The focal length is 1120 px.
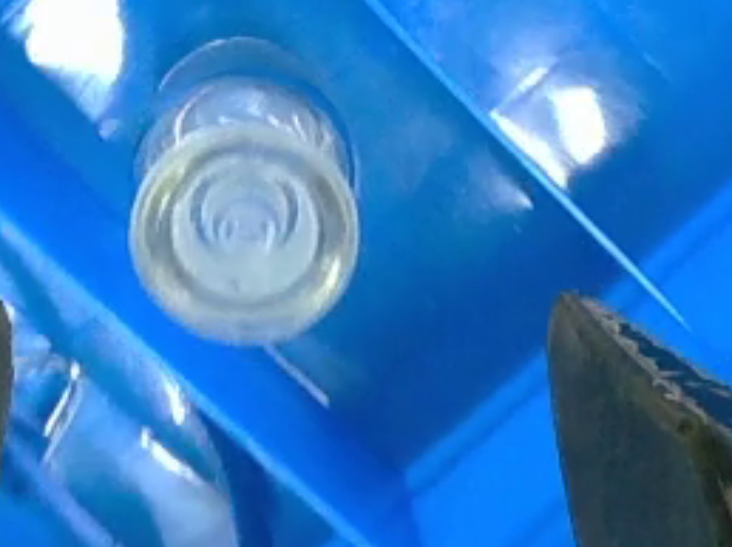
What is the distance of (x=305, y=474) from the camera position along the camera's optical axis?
0.805 feet

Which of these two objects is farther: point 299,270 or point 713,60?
point 713,60

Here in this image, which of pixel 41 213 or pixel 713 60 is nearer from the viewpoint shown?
pixel 41 213

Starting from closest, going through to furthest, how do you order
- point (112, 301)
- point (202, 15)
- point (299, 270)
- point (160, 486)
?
point (299, 270)
point (112, 301)
point (202, 15)
point (160, 486)

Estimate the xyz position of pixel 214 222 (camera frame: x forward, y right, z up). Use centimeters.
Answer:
(18.5, -2.6, 0.9)

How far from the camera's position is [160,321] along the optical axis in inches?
9.48

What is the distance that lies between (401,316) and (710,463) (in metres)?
0.196

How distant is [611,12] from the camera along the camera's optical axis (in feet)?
0.887

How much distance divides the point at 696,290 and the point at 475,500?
0.072 metres

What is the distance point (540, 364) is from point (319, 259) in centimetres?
11.9

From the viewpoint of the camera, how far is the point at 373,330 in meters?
0.291

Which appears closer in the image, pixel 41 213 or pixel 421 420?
pixel 41 213

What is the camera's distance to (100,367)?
284 millimetres

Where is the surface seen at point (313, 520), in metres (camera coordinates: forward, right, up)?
(0.299, -0.014, -0.064)

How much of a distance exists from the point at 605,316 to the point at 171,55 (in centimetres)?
15.9

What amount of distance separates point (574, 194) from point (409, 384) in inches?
2.55

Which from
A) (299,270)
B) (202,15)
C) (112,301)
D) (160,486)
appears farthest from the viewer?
(160,486)

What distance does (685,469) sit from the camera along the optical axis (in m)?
0.101

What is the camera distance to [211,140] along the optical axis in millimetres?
182

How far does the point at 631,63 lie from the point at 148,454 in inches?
6.22

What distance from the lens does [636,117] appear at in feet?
0.912

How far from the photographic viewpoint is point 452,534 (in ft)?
0.882

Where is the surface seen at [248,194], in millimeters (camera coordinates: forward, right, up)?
(184, -20, 13)
